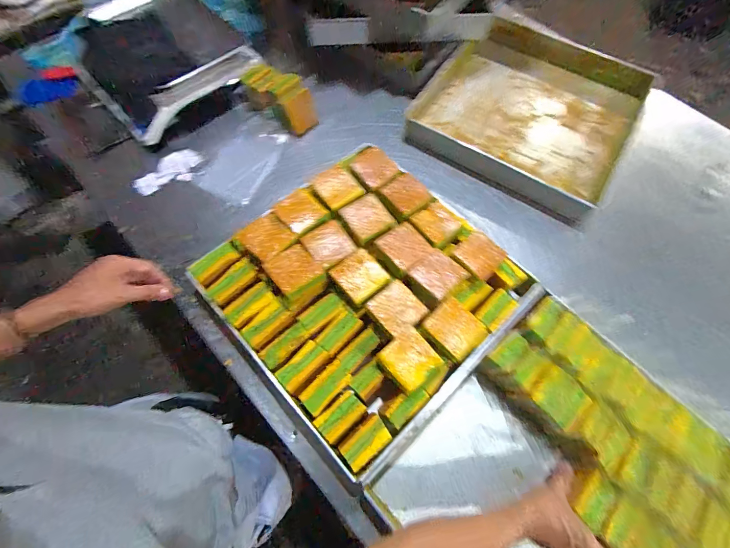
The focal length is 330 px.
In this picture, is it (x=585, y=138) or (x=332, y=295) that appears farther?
(x=585, y=138)

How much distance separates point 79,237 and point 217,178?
31.4 centimetres

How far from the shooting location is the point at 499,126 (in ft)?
2.708

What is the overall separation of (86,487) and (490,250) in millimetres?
575

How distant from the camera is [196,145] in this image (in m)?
0.759

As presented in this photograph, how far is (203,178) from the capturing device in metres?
0.739

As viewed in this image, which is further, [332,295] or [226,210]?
[226,210]

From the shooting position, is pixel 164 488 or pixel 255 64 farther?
pixel 255 64

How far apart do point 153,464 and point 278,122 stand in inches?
28.28

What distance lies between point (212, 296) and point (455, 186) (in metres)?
0.590

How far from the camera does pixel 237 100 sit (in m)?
0.777

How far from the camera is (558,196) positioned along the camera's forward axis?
0.724 meters

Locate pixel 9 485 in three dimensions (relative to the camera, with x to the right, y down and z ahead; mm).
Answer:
(-209, 124, 195)

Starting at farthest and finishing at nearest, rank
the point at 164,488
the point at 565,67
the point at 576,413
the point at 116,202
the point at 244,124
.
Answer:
1. the point at 565,67
2. the point at 244,124
3. the point at 116,202
4. the point at 576,413
5. the point at 164,488

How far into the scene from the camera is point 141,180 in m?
0.715

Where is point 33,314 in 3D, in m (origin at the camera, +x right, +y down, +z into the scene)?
(-0.390, 0.047, 0.391)

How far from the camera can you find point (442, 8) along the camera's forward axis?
0.770m

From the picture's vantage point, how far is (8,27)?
40.94 inches

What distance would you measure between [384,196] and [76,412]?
0.502m

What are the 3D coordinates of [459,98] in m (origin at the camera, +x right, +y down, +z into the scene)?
(0.241, -0.446, 0.843)

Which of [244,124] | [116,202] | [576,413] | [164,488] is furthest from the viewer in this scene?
[244,124]

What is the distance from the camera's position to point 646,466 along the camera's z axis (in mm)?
469

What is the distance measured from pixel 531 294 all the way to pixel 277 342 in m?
0.445
